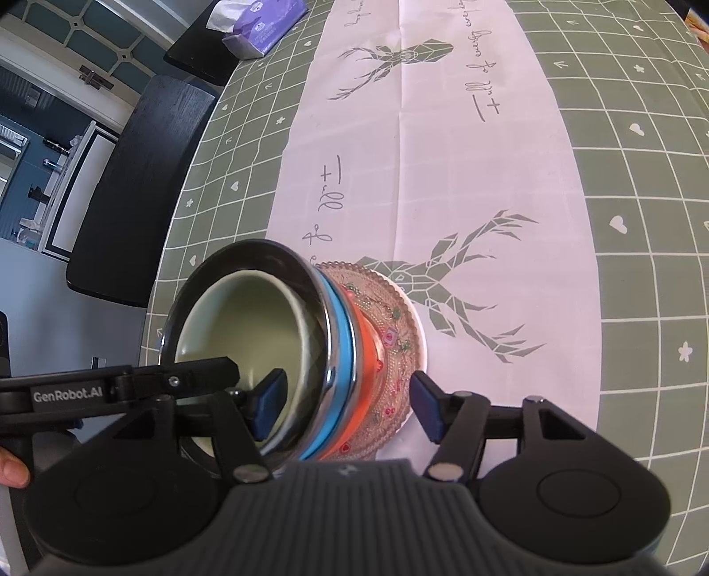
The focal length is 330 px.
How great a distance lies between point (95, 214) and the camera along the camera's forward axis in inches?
15.51

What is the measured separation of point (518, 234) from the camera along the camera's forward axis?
0.22 metres

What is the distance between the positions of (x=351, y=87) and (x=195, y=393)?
0.37 metres

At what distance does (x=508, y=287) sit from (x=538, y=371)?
0.208ft

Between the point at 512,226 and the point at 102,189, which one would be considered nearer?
the point at 512,226

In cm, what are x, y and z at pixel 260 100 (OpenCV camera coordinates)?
(-13.5, -30.3, 43.2)

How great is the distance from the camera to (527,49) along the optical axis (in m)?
0.25

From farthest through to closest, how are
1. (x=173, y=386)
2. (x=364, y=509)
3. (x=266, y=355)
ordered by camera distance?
(x=266, y=355) > (x=173, y=386) > (x=364, y=509)

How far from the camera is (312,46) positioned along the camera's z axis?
42.5 centimetres

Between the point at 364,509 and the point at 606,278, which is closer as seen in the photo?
the point at 364,509

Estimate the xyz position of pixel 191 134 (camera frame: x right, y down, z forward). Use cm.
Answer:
(-29.3, -30.5, 51.5)

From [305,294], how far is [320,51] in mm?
468

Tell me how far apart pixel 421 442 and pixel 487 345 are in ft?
0.27

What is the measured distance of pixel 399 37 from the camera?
0.34 metres

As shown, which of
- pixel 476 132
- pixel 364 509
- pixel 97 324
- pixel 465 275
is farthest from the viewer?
pixel 97 324

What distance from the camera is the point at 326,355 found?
132 mm

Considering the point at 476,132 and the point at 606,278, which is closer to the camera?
the point at 606,278

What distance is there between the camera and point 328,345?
0.432ft

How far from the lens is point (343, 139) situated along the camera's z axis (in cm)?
32.7

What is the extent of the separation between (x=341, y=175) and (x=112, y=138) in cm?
193.8

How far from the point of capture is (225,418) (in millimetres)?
75

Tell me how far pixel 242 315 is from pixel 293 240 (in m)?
0.17

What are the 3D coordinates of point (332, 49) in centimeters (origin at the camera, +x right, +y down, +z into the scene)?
(-2.5, -37.2, 39.5)
